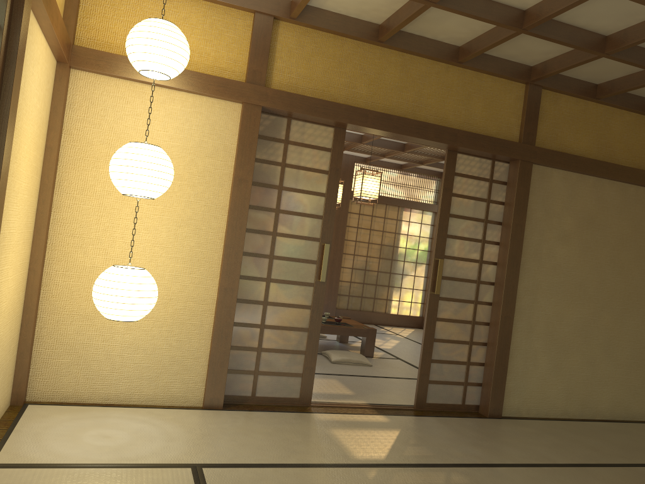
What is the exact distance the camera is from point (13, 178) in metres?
2.84

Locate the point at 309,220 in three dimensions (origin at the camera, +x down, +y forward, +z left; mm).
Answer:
(-167, 4422, 102)

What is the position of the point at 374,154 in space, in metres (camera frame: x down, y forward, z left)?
(-1.45, 9.27, -0.86)

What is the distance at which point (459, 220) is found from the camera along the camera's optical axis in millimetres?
4849

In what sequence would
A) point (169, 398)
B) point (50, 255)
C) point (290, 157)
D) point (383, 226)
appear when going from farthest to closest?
point (383, 226) > point (290, 157) > point (169, 398) > point (50, 255)

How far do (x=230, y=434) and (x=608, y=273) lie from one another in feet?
12.4

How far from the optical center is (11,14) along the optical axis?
93.0 inches

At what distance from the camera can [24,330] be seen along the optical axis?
3.59m

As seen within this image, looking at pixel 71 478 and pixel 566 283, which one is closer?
pixel 71 478

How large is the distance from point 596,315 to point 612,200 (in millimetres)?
1079

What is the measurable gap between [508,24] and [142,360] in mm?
3417

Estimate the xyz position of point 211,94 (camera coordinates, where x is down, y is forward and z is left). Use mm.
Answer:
(-1042, 3959, 783)

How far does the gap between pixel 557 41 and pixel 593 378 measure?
10.1 ft

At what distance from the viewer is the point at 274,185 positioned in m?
4.32

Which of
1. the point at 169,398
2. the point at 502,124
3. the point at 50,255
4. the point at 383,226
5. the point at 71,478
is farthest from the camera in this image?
the point at 383,226

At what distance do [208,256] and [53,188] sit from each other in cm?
111

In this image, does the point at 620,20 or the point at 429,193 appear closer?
the point at 620,20

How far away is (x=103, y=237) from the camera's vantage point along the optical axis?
3822 mm

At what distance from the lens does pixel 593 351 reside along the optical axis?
204 inches

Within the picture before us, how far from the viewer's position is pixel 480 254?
4923 mm

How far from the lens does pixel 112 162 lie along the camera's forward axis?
313 centimetres

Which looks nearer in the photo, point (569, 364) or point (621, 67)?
point (621, 67)

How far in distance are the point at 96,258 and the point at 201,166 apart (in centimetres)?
96
